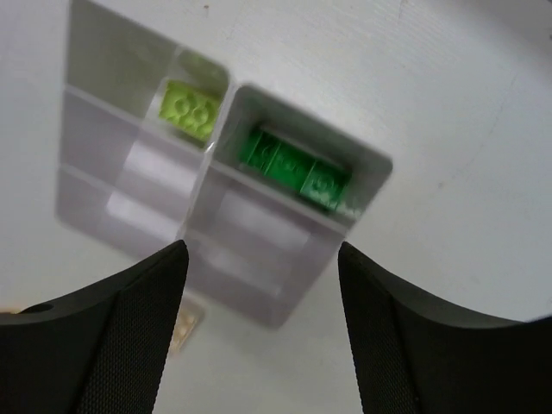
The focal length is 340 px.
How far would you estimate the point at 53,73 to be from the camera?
0.304 meters

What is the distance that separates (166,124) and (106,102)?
73mm

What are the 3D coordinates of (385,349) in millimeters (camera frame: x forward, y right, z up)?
(85, 28, -35)

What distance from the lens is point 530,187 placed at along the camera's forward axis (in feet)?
1.010

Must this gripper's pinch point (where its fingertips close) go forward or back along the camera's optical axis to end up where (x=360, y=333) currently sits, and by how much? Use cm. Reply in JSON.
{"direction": "back", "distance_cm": 4.0}

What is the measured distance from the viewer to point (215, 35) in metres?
0.298

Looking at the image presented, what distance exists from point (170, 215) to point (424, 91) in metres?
0.257

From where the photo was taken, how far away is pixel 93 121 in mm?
225

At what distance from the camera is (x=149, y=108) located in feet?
0.998

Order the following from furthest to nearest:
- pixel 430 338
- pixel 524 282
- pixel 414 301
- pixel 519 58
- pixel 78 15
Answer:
pixel 524 282
pixel 519 58
pixel 78 15
pixel 414 301
pixel 430 338

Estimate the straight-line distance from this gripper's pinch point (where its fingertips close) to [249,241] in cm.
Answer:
17.0

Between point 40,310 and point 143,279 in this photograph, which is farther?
point 143,279

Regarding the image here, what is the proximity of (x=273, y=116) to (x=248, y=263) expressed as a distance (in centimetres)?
15.2

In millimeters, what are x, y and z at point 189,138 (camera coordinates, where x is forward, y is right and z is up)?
(302, -78, 66)

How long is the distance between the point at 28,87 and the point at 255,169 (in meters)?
0.226

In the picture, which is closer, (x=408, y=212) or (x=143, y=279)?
(x=143, y=279)

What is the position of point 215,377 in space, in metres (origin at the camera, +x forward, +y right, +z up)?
(0.336, -0.061, -0.165)

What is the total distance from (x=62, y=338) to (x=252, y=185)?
0.149 metres

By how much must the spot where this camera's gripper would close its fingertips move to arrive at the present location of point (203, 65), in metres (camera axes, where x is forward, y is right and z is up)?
(0.032, -0.033, 0.096)

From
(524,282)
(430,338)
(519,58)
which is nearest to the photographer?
(430,338)

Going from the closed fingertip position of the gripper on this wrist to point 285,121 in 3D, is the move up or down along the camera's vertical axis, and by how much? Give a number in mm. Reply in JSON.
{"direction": "up", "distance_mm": 75}

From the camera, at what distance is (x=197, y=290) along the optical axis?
12.90 inches

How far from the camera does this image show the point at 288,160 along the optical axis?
0.276 m

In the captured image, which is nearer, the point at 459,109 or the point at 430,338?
the point at 430,338

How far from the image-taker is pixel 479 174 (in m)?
0.307

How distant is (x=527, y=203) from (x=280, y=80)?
10.00 inches

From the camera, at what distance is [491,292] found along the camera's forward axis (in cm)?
32.0
